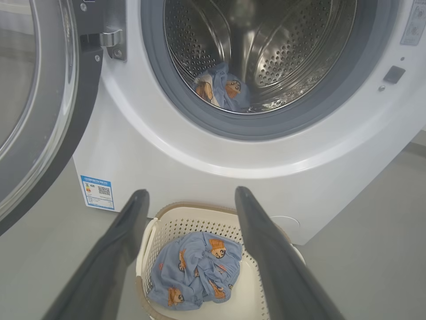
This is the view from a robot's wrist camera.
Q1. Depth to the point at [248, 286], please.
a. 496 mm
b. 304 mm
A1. a.

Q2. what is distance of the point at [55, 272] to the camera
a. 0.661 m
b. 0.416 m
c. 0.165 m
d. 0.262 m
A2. b.

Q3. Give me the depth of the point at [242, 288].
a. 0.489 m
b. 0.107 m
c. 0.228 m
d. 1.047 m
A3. a.

